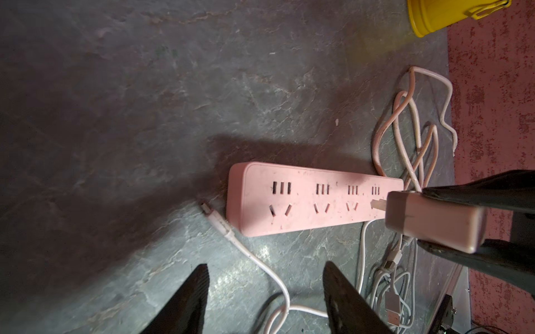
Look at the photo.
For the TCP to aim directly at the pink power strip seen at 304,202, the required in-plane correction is 3 centimeters right and 0 centimeters up.
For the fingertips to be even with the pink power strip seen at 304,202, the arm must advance 5 centimeters.
